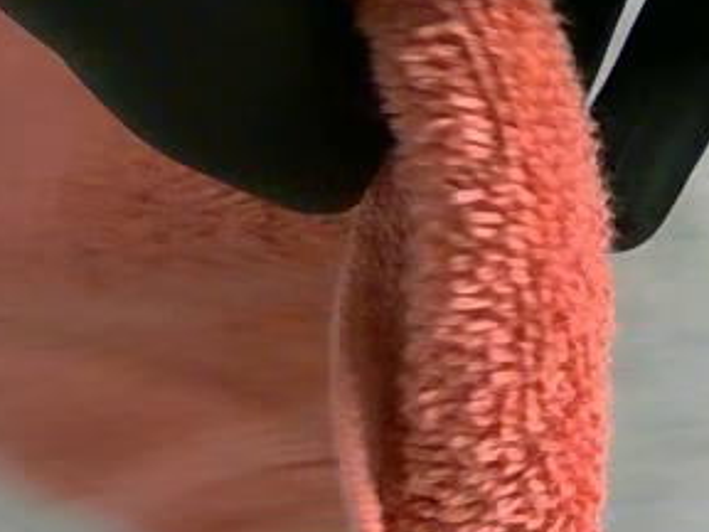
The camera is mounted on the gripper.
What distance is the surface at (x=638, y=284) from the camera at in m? 0.584
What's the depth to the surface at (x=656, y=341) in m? 0.584
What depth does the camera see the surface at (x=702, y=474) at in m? 0.583
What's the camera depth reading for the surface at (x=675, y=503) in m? 0.583
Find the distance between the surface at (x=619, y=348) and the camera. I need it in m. 0.583
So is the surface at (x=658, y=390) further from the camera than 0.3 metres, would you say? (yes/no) yes
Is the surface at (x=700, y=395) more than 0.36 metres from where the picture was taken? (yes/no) yes
